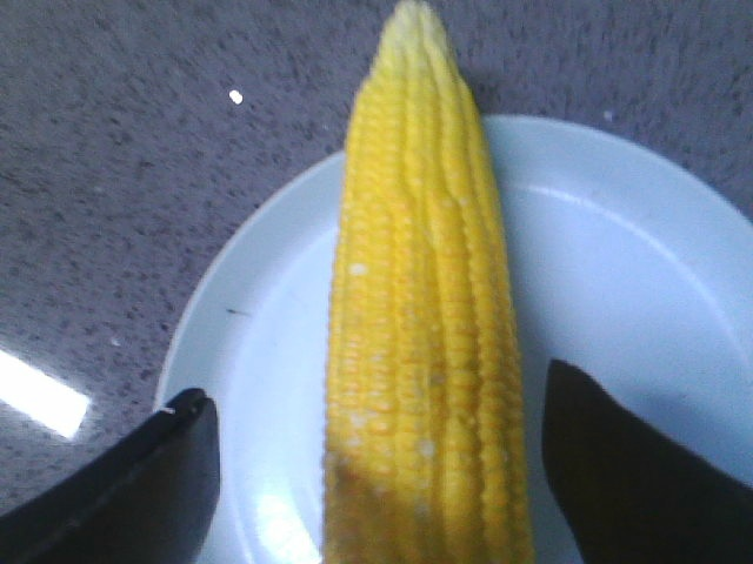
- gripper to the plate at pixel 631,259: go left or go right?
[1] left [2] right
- [2] right
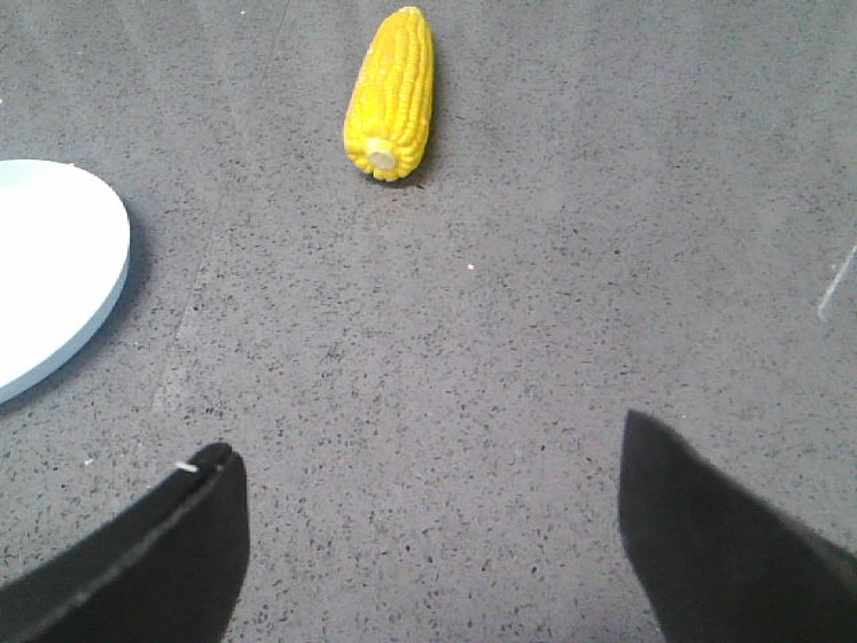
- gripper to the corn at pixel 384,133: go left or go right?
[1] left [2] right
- [1] left
